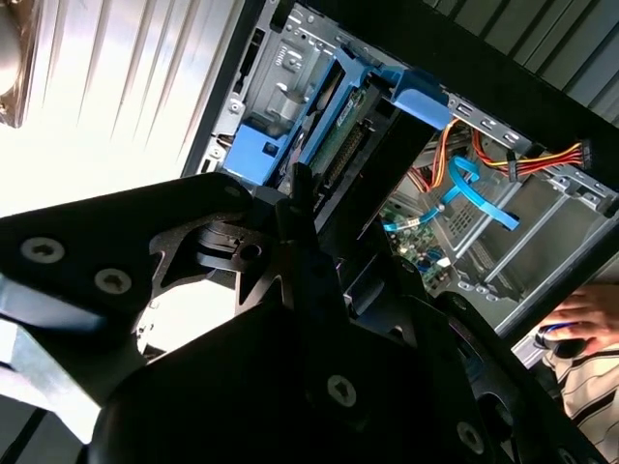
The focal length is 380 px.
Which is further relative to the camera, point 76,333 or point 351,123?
point 351,123

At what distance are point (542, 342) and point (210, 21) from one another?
2.126 feet

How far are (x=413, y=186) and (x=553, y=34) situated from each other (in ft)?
0.702

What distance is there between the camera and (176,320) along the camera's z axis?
0.389 meters

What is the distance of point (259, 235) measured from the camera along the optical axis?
0.112 meters

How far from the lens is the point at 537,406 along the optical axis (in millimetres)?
92

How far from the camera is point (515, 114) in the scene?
269 millimetres

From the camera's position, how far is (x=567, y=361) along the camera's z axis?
2.507ft

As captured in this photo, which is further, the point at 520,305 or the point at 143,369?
the point at 520,305

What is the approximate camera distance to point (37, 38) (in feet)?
1.314

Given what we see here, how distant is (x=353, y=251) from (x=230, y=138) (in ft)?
0.589

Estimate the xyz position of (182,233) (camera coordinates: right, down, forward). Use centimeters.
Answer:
(-3.0, 0.1, 9.1)

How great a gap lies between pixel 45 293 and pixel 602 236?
0.394m

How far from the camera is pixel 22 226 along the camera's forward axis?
7.0 cm

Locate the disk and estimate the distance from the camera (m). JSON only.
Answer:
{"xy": [340, 146], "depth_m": 0.143}

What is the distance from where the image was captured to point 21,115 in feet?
1.439

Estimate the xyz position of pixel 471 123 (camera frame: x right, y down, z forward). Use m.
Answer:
(0.119, -0.078, 0.278)
